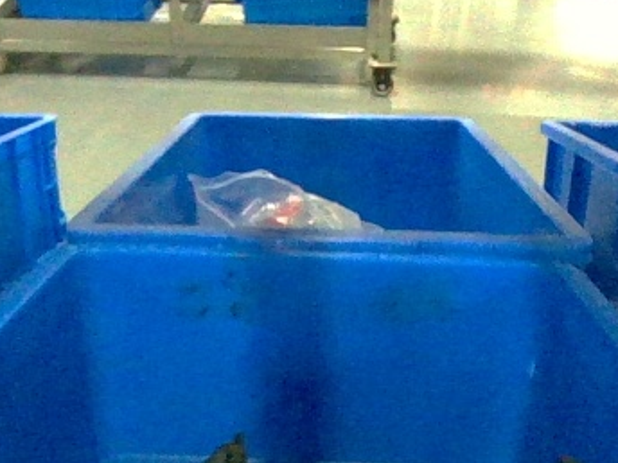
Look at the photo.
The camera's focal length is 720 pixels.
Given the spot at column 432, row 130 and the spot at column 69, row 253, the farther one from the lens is the spot at column 432, row 130.
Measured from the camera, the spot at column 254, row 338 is 46 cm away.
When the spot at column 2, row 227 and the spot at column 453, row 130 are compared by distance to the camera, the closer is the spot at column 2, row 227.
